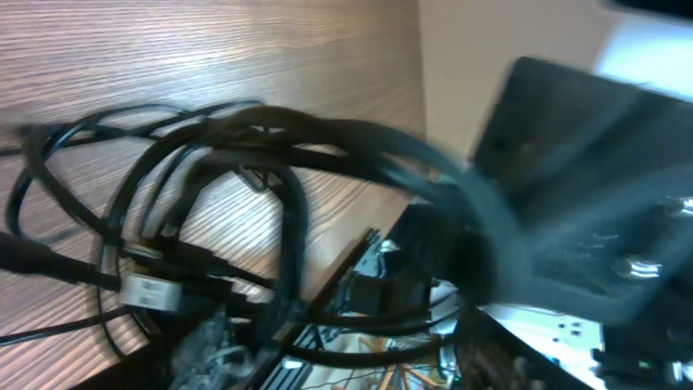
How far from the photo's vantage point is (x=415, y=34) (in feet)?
2.654

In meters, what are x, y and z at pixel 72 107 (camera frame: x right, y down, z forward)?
(-0.191, -0.061, 0.240)

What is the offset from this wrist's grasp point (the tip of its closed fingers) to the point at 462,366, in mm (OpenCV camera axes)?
(31, 10, -6)

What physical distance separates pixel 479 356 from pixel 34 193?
279mm

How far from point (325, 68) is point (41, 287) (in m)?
0.405

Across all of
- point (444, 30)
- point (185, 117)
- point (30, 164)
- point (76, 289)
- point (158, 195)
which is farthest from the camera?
point (444, 30)

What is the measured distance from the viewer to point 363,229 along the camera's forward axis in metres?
0.657

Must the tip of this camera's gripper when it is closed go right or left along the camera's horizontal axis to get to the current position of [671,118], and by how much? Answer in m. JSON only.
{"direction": "right", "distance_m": 0.077}

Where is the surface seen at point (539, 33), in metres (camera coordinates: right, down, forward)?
(0.407, -0.345, 0.736)

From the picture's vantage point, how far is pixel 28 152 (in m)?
0.222

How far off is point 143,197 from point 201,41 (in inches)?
6.07

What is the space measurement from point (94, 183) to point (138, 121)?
59mm

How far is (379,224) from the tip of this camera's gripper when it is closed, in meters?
0.630

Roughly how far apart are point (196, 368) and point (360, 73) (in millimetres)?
574

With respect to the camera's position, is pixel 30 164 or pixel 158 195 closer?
pixel 30 164

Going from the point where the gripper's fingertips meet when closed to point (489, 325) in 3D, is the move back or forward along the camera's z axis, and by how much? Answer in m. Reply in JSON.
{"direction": "back", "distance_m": 0.017}

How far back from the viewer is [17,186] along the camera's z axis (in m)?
0.219

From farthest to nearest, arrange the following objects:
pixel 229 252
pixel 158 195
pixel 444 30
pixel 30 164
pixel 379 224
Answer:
pixel 444 30, pixel 379 224, pixel 229 252, pixel 158 195, pixel 30 164

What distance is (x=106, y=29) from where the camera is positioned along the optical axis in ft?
0.837

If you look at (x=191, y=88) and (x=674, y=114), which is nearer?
(x=674, y=114)

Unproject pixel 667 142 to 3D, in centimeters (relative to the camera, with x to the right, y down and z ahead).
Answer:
(7.3, -1.2, 7.9)

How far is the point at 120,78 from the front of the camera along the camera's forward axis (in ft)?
0.875

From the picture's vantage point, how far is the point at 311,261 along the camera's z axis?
1.693 feet

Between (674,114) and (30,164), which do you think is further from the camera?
(30,164)

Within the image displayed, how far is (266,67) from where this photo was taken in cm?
40.2

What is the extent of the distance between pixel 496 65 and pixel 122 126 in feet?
2.554

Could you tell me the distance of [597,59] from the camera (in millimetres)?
715
